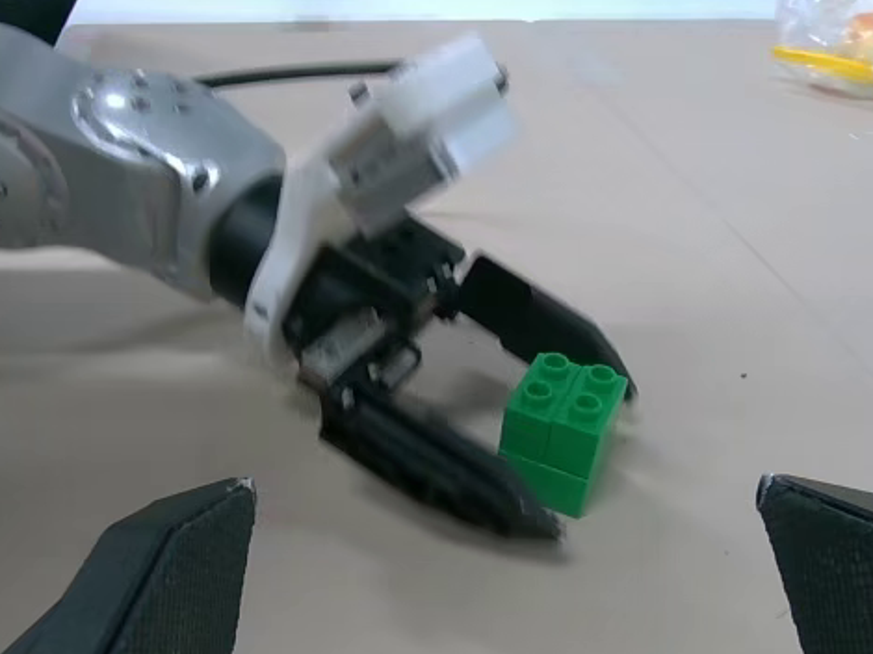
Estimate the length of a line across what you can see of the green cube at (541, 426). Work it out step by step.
Actual size: about 3.2 cm
Opposite edges: (503, 414), (606, 447)
Size in the image = sqrt((606 - 503)^2 + (447 - 414)^2) = 108 px
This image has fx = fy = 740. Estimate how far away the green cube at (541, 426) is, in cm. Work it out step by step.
Depth = focal length * actual size / size in the image = 740 * 3.2 / 108 = 21.9 cm
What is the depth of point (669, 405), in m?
0.272
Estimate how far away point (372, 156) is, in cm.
18.4
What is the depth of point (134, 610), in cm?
6.5
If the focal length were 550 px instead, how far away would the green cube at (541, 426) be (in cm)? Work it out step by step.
Depth = focal length * actual size / size in the image = 550 * 3.2 / 108 = 16.3 cm
